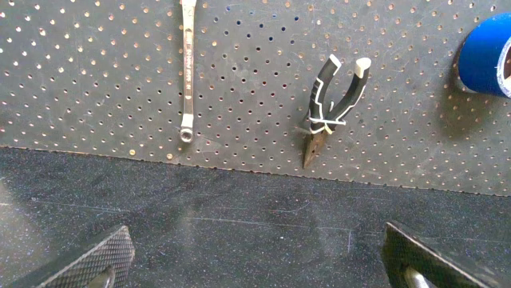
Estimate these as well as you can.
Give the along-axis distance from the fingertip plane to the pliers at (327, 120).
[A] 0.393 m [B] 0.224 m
[B]
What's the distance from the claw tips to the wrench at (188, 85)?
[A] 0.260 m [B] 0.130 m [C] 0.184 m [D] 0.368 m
[A]
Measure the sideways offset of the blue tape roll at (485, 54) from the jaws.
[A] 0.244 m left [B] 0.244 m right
[B]
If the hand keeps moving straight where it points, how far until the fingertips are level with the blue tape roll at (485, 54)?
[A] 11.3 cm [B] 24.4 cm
[B]
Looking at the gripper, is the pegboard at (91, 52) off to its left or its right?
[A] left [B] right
[A]
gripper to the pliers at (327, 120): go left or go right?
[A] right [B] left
[A]
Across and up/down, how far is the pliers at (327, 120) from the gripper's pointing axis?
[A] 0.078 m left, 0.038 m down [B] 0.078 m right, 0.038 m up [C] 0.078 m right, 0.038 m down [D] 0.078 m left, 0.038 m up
[C]
